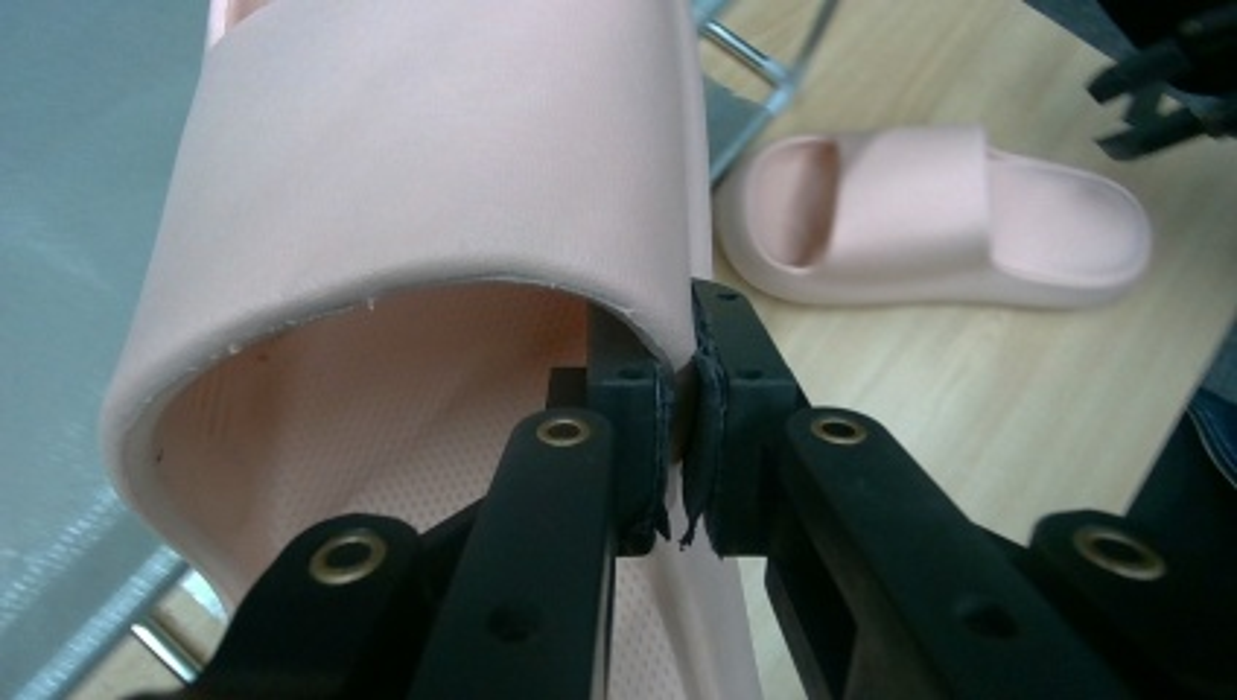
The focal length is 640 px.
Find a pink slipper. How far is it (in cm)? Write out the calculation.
Location: (891, 217)
Endpoints: (932, 298), (935, 129)
Size in pixels = √((935 − 932)² + (298 − 129)²) = 169 px
Real size ≈ 9.4 cm
Distance = focal length × real size ÷ size in pixels = 640 × 9.4 ÷ 169 = 35.6 cm
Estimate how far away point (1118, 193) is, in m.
0.38
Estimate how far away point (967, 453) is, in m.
0.36
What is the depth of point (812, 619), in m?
0.07
